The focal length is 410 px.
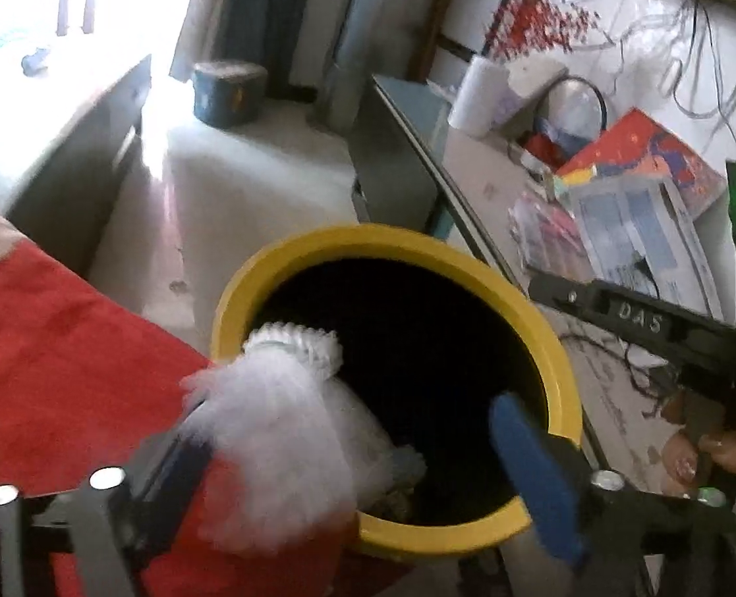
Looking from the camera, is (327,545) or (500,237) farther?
(500,237)

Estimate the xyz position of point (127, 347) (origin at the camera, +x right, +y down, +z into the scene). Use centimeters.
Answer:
(-9.7, 2.0, 14.2)

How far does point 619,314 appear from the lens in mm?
156

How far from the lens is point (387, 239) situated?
356 mm

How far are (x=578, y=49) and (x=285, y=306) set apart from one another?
0.908m

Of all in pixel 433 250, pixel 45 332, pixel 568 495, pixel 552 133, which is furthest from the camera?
pixel 552 133

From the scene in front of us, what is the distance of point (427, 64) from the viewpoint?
1599 millimetres

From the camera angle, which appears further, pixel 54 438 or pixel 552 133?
pixel 552 133

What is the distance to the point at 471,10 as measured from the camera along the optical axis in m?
1.279

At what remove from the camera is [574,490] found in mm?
69

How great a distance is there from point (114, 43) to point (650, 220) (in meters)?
1.571

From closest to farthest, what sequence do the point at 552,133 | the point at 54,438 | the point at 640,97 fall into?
the point at 54,438 < the point at 640,97 < the point at 552,133

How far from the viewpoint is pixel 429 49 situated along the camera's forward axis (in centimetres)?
155.5

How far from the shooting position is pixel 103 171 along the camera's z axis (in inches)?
33.40

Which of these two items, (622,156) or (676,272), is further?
(622,156)

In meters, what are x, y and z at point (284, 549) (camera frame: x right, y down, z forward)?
(-0.027, 0.083, 0.113)

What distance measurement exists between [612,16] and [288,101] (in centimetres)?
162.4

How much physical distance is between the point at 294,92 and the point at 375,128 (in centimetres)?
106.1

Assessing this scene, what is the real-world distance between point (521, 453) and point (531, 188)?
0.787m

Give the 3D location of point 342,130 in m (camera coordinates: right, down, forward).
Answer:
(-0.111, -0.759, 1.719)

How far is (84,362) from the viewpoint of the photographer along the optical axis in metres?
0.130

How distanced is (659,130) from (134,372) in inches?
36.06

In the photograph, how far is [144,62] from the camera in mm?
998
